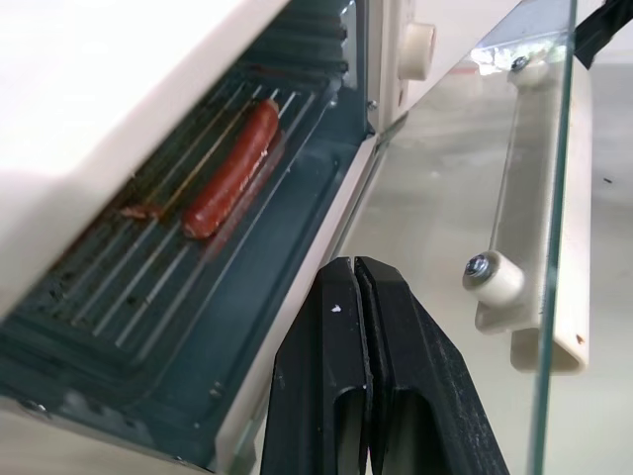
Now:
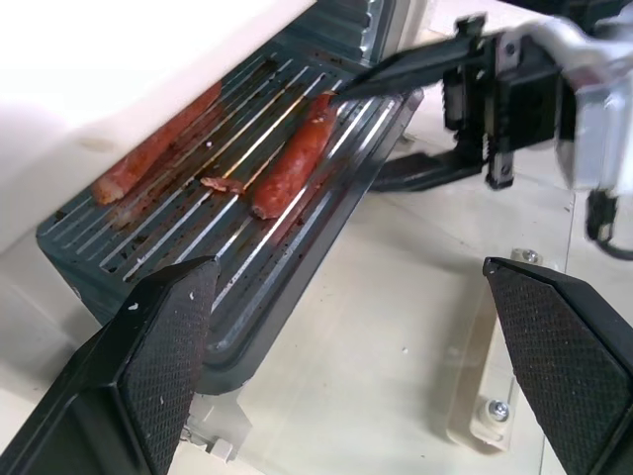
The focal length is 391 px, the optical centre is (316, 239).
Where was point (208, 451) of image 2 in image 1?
out of view
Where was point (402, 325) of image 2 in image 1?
hidden
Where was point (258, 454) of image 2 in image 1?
out of view
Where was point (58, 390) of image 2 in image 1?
on the gripper
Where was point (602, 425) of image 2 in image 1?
on the gripper
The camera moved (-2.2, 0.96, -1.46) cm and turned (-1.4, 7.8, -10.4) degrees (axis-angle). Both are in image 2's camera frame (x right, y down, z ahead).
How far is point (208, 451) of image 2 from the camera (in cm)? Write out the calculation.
Same point in image 1: out of view, so can't triangulate
Depth ≈ 19.8 cm
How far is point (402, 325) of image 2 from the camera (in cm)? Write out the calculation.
Same point in image 1: hidden, so can't triangulate
Depth ≈ 25.0 cm
